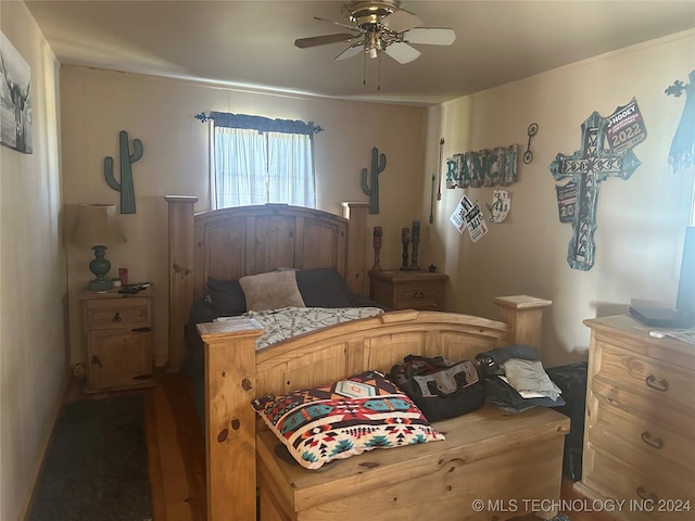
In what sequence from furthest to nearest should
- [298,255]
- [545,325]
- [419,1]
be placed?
[298,255]
[545,325]
[419,1]

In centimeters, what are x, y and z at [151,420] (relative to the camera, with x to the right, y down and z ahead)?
(-124, 102, 304)

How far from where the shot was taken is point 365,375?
2125 mm

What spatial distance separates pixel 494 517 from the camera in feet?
6.63

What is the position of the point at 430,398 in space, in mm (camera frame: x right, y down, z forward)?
(353, 589, 2035)

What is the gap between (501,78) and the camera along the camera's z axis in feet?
11.6

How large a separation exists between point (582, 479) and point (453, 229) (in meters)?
2.40

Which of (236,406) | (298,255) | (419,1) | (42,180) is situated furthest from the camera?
(298,255)

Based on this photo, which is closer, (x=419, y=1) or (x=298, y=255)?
(x=419, y=1)

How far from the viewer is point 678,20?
236 cm

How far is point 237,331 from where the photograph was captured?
1.79m

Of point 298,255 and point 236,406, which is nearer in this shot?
point 236,406

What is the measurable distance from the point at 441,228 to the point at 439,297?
0.66m

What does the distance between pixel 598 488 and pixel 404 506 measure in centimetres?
115

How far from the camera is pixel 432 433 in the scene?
6.11 feet

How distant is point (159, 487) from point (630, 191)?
120 inches

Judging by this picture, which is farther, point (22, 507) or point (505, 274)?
point (505, 274)

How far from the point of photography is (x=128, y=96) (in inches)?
147

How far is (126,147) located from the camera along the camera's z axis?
3723 millimetres

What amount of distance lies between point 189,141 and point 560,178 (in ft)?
9.37

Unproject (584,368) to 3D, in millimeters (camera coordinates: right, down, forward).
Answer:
(1412, 643, 2848)

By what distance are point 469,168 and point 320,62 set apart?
158 centimetres

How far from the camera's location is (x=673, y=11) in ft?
7.41
